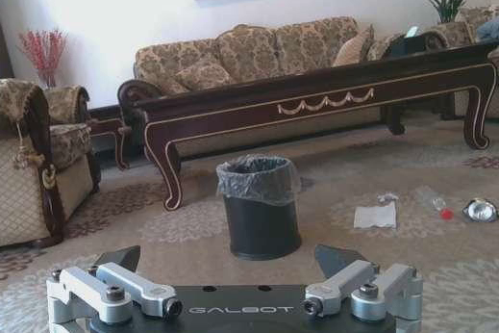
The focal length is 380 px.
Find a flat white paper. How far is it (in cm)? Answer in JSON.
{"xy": [375, 215], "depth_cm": 126.8}
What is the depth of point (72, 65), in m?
3.527
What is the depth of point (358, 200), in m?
1.440
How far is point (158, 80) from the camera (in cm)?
287.7
